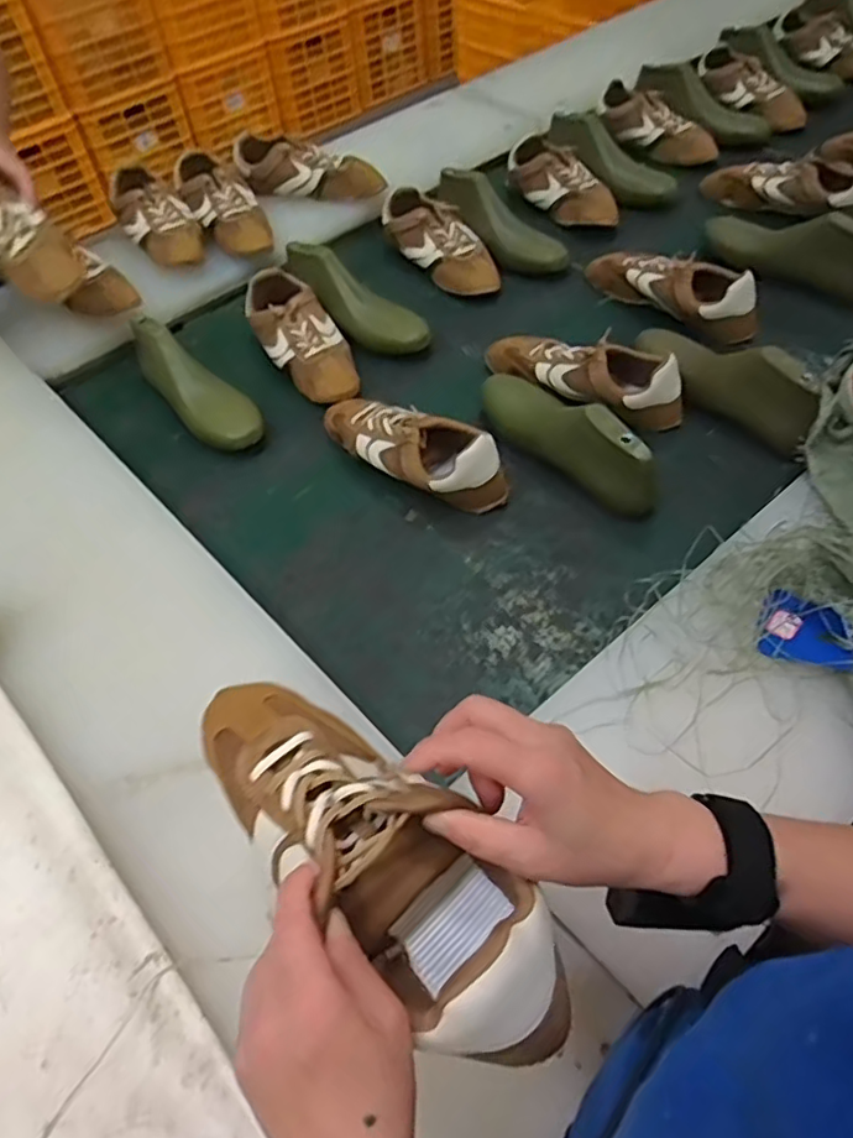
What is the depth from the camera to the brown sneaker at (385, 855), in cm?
38.4
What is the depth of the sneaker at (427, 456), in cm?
85.1
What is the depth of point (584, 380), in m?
0.867
